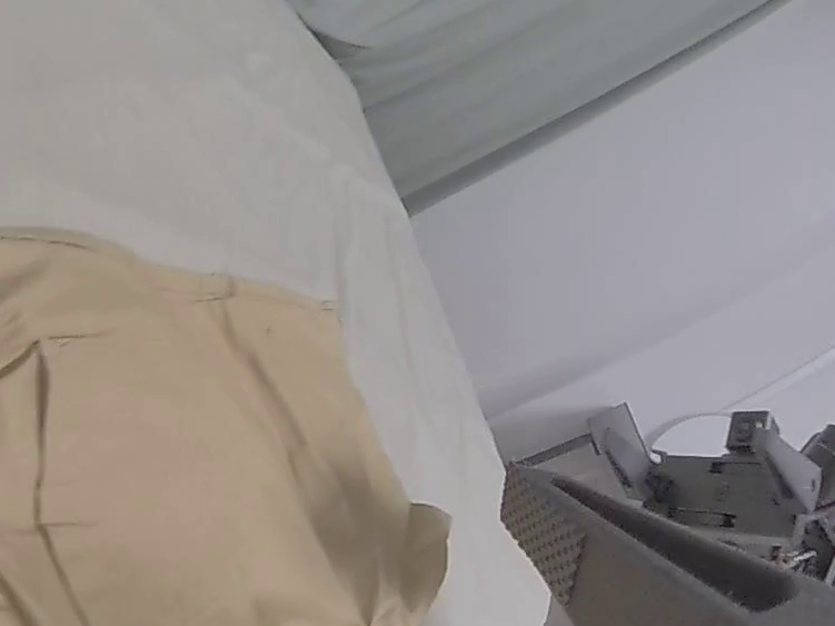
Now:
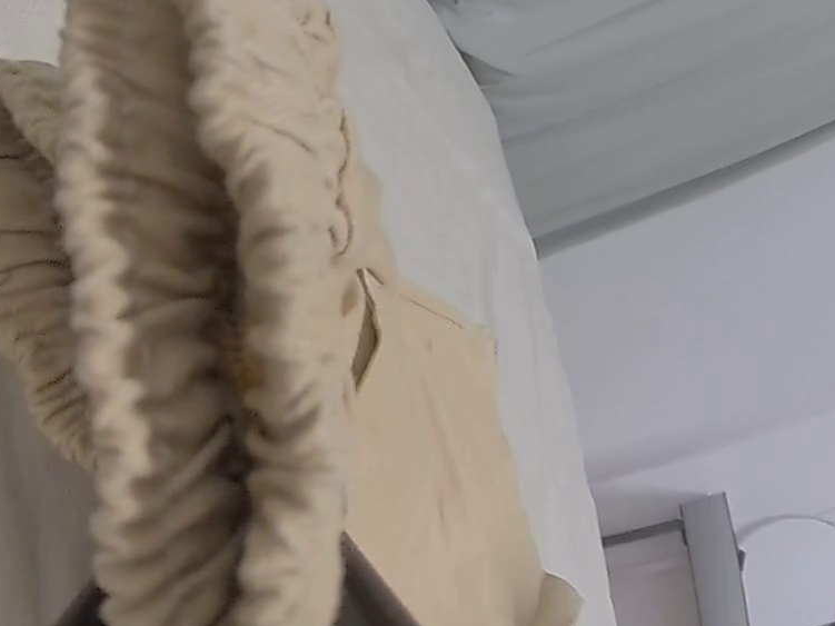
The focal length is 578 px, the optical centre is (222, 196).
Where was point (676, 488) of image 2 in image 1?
[580, 405]
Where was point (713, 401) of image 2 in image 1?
[599, 320]
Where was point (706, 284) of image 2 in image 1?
[576, 214]
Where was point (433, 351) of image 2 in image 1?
[265, 335]
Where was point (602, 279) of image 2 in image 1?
[479, 222]
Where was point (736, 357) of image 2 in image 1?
[614, 277]
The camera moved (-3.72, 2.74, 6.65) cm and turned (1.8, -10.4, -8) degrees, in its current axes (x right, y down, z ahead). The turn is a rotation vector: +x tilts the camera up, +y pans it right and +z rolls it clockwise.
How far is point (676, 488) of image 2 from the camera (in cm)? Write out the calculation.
Same point in image 1: (580, 405)
Lens distortion: too large to triangulate
Depth by eye ≈ 171.3 cm
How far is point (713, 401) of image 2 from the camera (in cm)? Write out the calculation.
Same point in image 1: (599, 320)
Lens distortion: too large to triangulate
Depth by eye ≈ 154.6 cm
